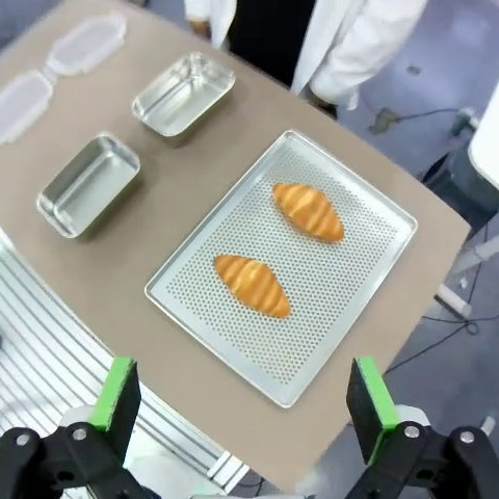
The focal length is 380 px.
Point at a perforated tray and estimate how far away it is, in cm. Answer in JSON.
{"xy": [329, 281], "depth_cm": 62.6}
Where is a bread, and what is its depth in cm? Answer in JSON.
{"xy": [252, 281], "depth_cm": 57.7}
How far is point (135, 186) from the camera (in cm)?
66.6
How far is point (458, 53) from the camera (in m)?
1.899
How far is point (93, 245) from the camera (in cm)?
64.2
